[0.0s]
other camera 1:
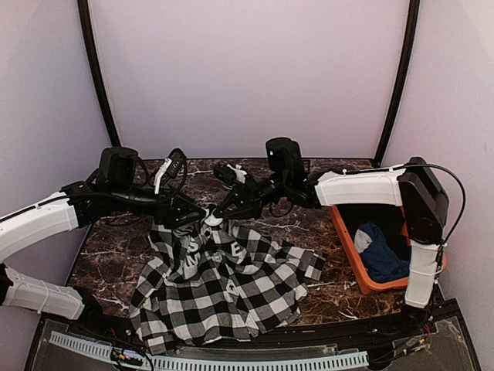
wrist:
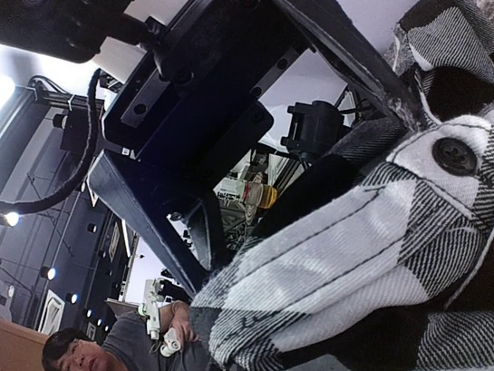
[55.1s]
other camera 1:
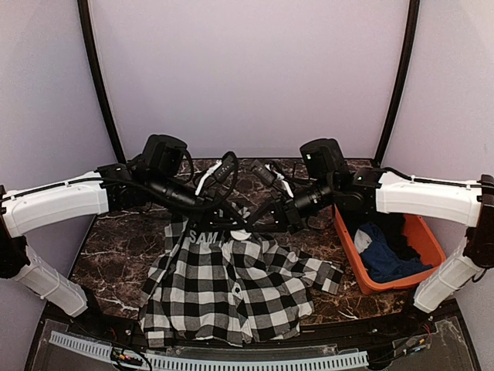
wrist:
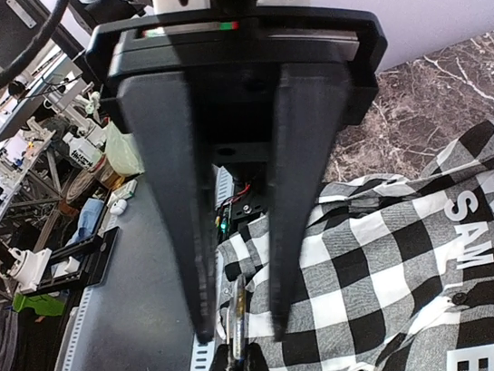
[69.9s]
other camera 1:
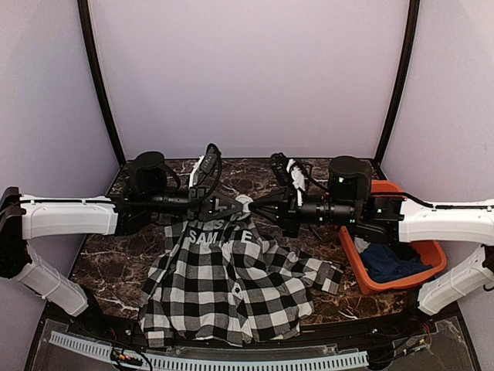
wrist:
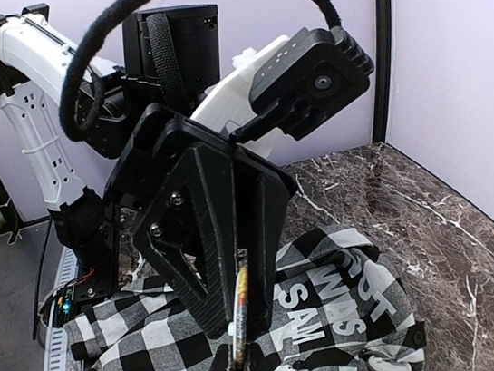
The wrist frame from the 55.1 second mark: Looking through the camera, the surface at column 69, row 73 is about 0.720 meters away.
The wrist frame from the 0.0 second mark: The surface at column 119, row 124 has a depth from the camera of 0.138 meters.
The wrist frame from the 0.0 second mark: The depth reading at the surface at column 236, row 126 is 0.151 meters.
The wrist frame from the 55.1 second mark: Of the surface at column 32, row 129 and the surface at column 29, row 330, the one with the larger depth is the surface at column 32, row 129.
